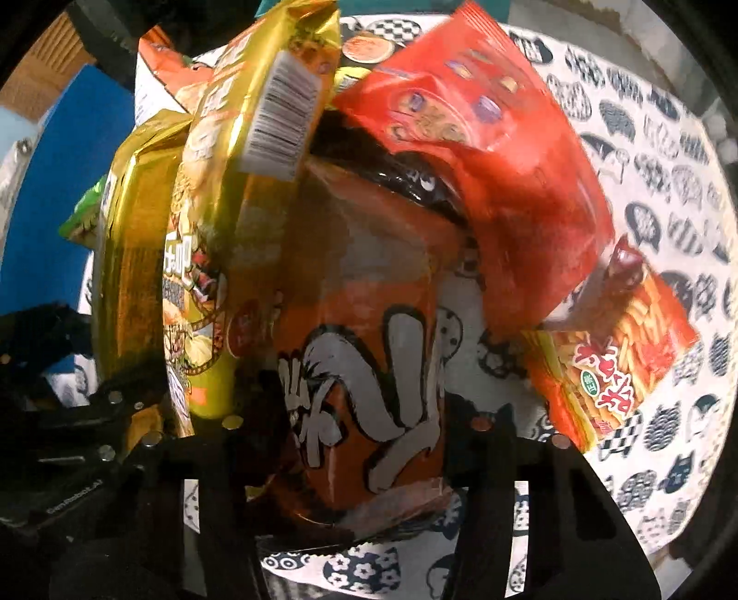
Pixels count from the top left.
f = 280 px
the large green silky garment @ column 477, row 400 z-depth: Not found.
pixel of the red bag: column 485, row 138
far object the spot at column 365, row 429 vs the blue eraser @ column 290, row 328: Not in the image.
